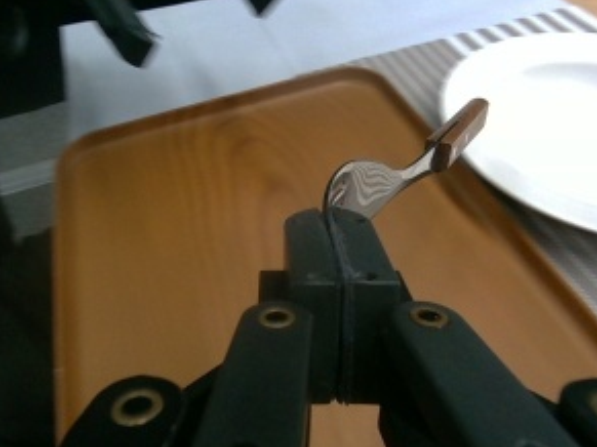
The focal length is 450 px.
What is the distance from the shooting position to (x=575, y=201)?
260 mm

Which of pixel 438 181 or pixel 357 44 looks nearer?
pixel 438 181

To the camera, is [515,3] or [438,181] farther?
[515,3]

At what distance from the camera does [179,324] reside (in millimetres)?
244

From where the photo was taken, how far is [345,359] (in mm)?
79

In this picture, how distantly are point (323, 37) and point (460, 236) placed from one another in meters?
0.257

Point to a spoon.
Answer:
(405,177)

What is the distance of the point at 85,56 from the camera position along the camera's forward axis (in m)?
0.428

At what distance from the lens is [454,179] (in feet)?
0.991

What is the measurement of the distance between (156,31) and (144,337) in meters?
0.340

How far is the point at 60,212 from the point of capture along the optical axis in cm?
29.2

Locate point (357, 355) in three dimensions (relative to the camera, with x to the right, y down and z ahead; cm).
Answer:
(1.0, 2.3, 7.9)

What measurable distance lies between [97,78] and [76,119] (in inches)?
2.36

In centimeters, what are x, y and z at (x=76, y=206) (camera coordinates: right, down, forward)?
(-15.3, -1.2, 30.2)

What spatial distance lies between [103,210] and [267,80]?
7.17 inches

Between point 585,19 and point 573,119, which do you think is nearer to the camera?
point 573,119

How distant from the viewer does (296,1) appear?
478 millimetres

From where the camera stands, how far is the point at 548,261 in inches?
9.79
